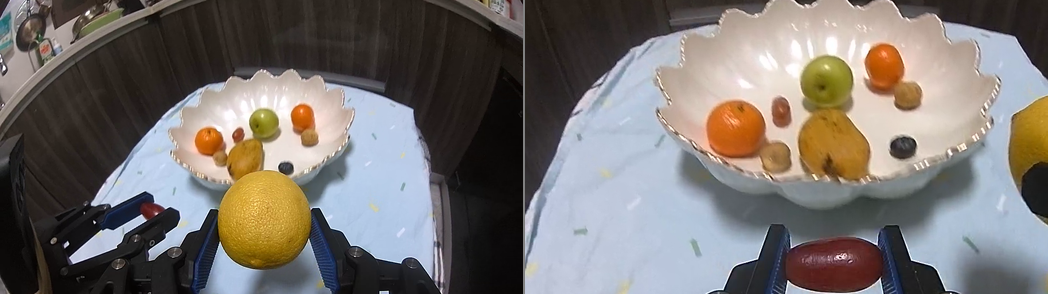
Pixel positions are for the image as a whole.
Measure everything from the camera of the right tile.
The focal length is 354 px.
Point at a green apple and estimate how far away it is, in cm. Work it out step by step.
Position in the image: (827, 81)
Edges: (800, 82), (853, 82)
Span in the image = 853 − 800 = 53 px
True span ≈ 4.7 cm
Depth = focal length × true span ÷ span in the image = 354 × 4.7 ÷ 53 = 31.4 cm
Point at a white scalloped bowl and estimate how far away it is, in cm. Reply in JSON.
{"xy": [923, 125], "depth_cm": 31.4}
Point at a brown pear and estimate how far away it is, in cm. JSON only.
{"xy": [834, 144], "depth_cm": 24.4}
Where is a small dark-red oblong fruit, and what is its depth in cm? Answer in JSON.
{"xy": [834, 265], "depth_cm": 10.7}
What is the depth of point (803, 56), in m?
0.381
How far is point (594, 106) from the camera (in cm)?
32.3
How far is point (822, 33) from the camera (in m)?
0.386
